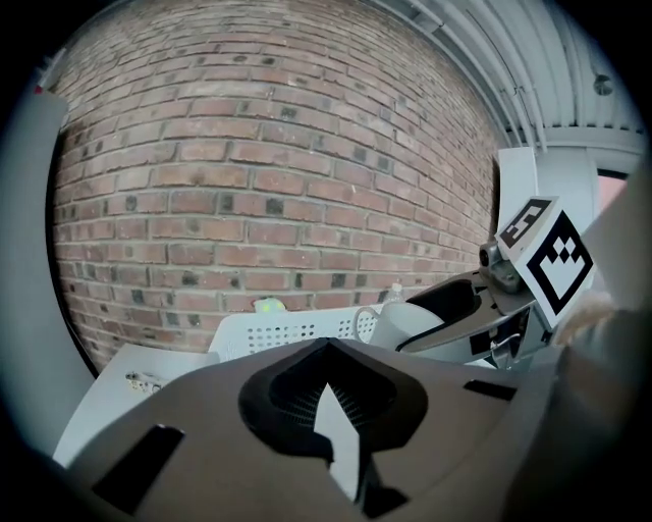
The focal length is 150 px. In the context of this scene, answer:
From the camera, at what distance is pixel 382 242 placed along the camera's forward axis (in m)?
0.446

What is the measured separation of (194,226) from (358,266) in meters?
0.425

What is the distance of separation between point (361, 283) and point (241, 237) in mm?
347

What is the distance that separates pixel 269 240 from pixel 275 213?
2.44 inches

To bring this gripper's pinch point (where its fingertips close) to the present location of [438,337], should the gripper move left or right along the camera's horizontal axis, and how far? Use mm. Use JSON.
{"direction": "right", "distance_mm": 85}

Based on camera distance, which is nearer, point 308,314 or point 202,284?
point 308,314

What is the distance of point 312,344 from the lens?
96mm

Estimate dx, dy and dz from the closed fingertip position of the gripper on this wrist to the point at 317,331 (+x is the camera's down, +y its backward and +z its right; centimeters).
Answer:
(7.9, -17.3, -2.5)

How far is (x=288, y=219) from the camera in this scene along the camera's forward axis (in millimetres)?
343

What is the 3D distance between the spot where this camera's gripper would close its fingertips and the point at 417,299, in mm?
141

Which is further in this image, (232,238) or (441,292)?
(232,238)

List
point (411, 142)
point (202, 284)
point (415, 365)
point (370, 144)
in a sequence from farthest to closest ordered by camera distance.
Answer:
point (411, 142) → point (370, 144) → point (202, 284) → point (415, 365)

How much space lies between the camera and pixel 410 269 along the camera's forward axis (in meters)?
0.519

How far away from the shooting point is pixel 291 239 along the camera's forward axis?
1.160 feet

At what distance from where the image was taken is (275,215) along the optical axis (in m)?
0.330

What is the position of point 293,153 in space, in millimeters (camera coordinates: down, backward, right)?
(-253, -305, -74)

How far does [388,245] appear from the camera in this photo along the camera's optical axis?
1.499ft

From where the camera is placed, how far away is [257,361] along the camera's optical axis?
0.067 meters

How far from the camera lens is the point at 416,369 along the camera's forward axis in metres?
0.059

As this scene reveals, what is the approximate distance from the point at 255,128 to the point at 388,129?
14.90 inches

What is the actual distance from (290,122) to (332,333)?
0.484m

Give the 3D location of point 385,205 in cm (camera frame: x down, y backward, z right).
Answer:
(-17.1, -41.9, 17.4)

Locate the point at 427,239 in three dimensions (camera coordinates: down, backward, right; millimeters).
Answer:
(-92, -516, 381)

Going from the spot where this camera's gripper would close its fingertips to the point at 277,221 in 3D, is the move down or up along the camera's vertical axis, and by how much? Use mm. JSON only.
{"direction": "up", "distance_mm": 149}

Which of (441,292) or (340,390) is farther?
(441,292)

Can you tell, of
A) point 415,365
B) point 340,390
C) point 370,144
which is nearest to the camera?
point 415,365

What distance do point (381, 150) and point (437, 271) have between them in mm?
537
